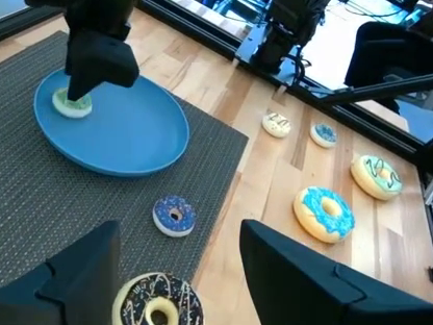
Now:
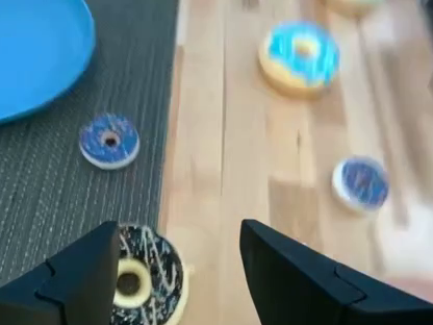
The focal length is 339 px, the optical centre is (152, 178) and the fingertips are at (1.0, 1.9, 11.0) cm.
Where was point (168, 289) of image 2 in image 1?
out of view
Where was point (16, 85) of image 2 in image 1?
[122, 154]
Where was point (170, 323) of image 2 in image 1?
out of view
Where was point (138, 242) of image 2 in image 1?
[178, 289]
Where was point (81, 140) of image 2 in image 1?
[155, 206]
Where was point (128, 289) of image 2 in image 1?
[158, 321]
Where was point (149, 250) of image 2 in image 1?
[184, 298]
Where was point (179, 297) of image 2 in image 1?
out of view
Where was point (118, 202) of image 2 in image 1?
[165, 261]
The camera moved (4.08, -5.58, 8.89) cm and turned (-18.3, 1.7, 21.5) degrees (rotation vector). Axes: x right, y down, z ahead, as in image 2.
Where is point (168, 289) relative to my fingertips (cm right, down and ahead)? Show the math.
Match in image 1: out of view, so can't triangulate
Depth by eye ≈ 22.5 cm
Right of the camera = (x - centre x) × depth / focal length = (168 - 152) × 22.5 / 339 = 1.1 cm
Down from the camera = (y - centre y) × depth / focal length = (289 - 178) × 22.5 / 339 = 7.4 cm
Offset = (right, down, depth) - fingertips = (1.1, 7.4, 22.5) - (1.0, 1.9, 11.0) = (0.1, 5.5, 11.5) cm
Would closing now pinch that exact spot? no
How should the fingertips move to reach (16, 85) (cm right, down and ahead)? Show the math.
Match in image 1: (122, 154)
Lens distortion: small
Without the rotation = (122, 154) rotated by (18.3, -1.7, -21.5) degrees = (81, 57)
Disparity in x = 81 - 16 = 65 px
Pixels from centre = 81 - 152 = -71 px
Depth = (focal length × move right - pixels from centre × move ahead) / disparity = (339 × 4.08 - (-71) × 8.89) / 65 = (1383.12 - (-631.19)) / 65 = 2014.31 / 65 = 31.0 cm
Right of the camera = (x - centre x) × depth / focal length = (16 - 152) × 31.0 / 339 = -12.4 cm
Down from the camera = (y - centre y) × depth / focal length = (85 - 178) × 31.0 / 339 = -8.5 cm
Offset = (right, down, depth) - fingertips = (-12.4, -8.5, 31.0) - (1.0, 1.9, 11.0) = (-13.4, -10.4, 20.0) cm
Would closing now pinch that exact spot? no
